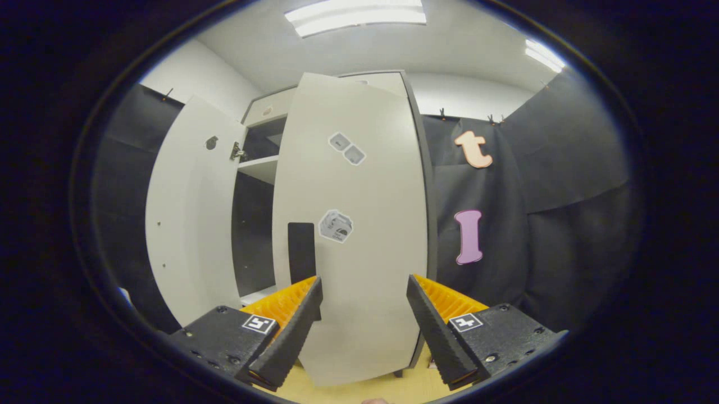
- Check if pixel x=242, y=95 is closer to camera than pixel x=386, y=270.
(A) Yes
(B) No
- (B)
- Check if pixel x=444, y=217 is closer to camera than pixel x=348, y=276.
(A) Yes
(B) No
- (B)
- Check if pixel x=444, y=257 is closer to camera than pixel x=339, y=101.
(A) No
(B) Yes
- (A)
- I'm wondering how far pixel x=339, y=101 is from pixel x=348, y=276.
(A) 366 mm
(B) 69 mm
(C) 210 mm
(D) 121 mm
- (A)
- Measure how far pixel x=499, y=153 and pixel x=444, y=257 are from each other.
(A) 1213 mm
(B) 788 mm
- (B)
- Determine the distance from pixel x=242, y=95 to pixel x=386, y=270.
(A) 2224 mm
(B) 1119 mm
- (A)
